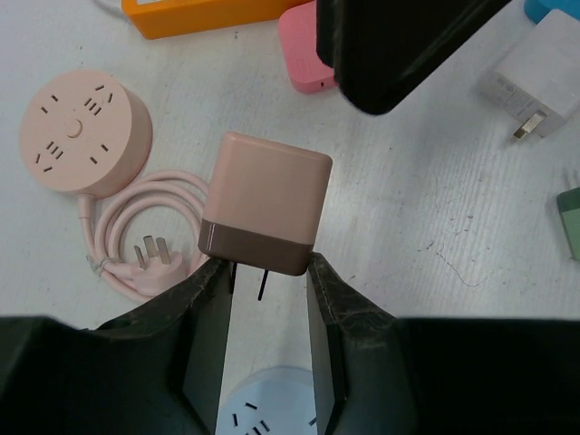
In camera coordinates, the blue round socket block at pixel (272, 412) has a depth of 0.219 m.
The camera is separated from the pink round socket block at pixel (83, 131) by 0.274 m.
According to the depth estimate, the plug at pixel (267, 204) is 0.122 m from the camera.
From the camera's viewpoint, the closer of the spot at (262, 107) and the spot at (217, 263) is the spot at (217, 263).
